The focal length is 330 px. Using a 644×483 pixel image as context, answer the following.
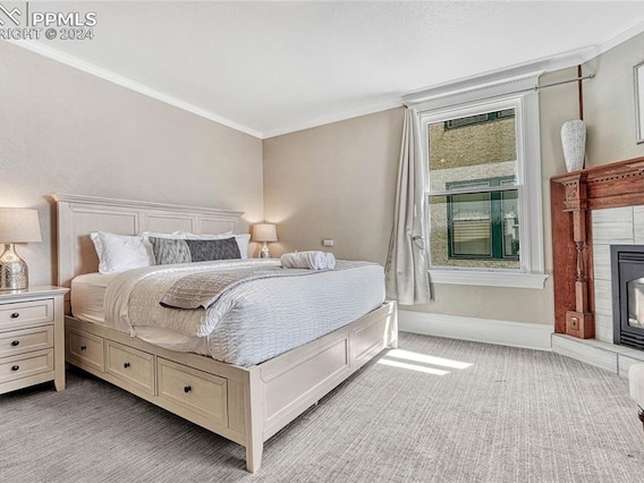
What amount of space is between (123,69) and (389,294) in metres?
3.61

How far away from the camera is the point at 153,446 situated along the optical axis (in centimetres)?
169

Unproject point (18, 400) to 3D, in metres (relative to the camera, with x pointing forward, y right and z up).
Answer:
(2.18, -2.06, -1.08)

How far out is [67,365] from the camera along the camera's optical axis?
271 cm

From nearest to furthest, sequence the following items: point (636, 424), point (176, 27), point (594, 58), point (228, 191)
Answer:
1. point (636, 424)
2. point (176, 27)
3. point (594, 58)
4. point (228, 191)

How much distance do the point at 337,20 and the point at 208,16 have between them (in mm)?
950

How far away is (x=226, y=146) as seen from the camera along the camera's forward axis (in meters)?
4.41

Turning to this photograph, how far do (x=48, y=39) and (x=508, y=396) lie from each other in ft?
14.4

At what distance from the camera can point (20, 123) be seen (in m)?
2.57

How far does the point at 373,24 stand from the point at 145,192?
2.71m

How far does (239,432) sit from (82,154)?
9.29 ft

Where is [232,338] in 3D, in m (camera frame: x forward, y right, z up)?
(1.54, -0.42, -0.46)

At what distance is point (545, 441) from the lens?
1712mm

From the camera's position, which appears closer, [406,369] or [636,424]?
[636,424]

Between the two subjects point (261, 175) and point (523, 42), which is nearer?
point (523, 42)

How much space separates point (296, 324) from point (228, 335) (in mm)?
409

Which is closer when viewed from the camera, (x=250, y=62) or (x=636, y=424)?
(x=636, y=424)

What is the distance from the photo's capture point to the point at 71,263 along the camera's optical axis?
9.02ft

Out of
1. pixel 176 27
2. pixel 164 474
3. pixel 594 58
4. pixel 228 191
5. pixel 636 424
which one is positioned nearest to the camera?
pixel 164 474

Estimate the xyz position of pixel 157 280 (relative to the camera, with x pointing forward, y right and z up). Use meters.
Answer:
(1.99, -1.02, -0.24)

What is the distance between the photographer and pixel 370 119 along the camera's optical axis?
4.08m

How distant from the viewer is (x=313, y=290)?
202cm

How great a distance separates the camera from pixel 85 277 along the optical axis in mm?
2607
